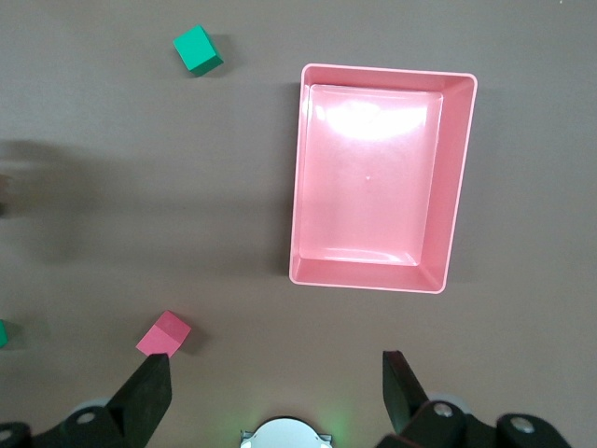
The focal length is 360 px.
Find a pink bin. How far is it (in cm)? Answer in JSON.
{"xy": [384, 131], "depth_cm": 60.1}
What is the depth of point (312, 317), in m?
0.68
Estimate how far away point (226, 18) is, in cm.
57.3
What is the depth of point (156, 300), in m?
0.69
